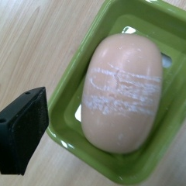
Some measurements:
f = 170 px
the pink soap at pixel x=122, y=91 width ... 5.5 centimetres
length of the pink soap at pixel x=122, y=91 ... 8.7 centimetres
